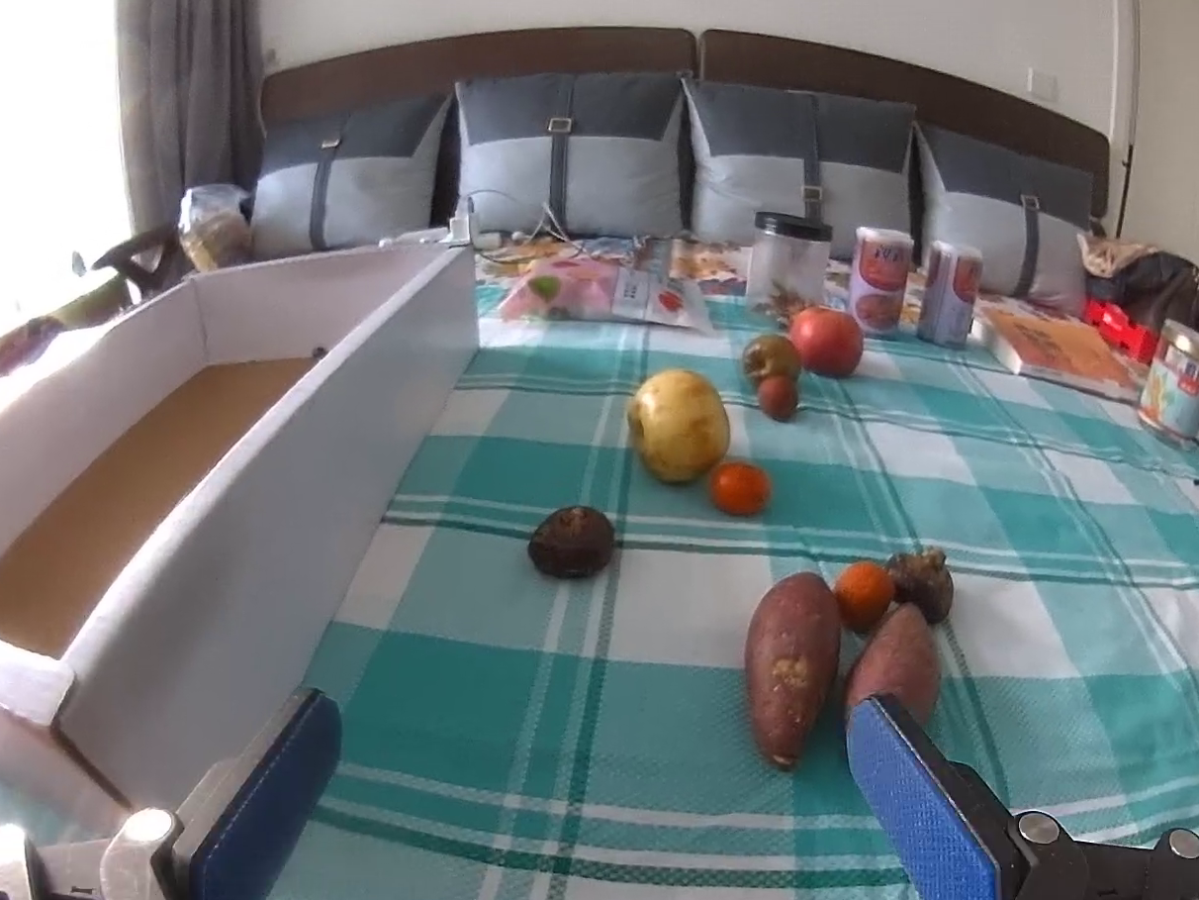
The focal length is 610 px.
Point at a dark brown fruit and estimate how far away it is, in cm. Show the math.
Position in the image: (574, 542)
Edges: (528, 542), (614, 542)
Apparent size = 614 - 528 = 86 px
True size: about 4.2 cm
Distance from the camera = focal length * true size / apparent size = 610 * 4.2 / 86 = 29.8 cm
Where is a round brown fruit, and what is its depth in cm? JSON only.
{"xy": [777, 394], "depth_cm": 42.7}
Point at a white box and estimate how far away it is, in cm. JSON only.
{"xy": [222, 605], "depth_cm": 18.3}
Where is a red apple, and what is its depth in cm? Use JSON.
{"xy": [826, 337], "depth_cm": 48.6}
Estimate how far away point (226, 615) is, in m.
0.185
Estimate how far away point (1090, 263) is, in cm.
107.8
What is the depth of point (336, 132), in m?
1.266
